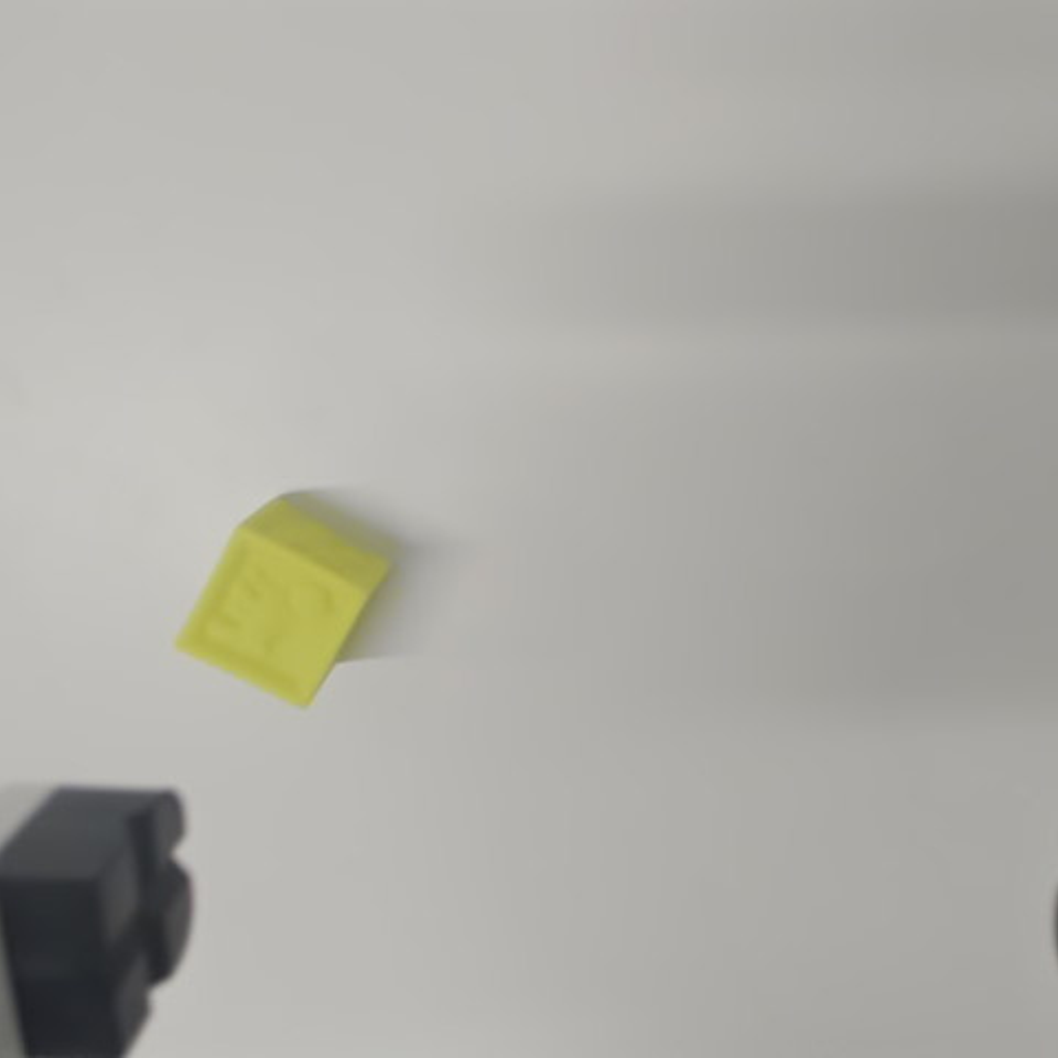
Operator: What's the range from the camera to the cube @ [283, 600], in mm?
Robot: Roughly 420 mm from the viewpoint.
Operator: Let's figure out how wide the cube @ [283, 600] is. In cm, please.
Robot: Maybe 5.3 cm.
